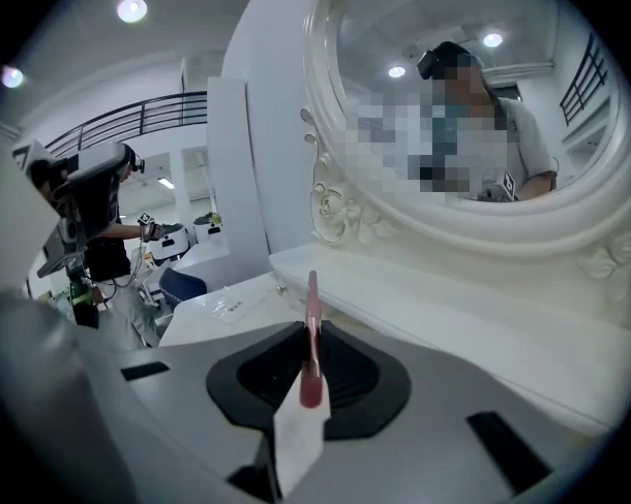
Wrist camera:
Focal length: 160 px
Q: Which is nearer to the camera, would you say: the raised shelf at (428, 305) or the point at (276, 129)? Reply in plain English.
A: Closer: the raised shelf at (428, 305)
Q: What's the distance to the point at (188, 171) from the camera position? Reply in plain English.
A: The point at (188, 171) sits about 2.819m away.
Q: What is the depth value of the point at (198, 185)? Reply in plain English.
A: It's about 3.094m away.
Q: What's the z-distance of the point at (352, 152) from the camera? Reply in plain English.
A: That's 0.222m.
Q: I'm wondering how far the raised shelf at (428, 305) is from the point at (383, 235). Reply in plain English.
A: Around 0.130m.
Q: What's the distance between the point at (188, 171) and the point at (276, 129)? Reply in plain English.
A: Around 3.920m, point to point.
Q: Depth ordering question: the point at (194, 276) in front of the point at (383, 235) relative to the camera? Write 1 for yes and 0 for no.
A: 0
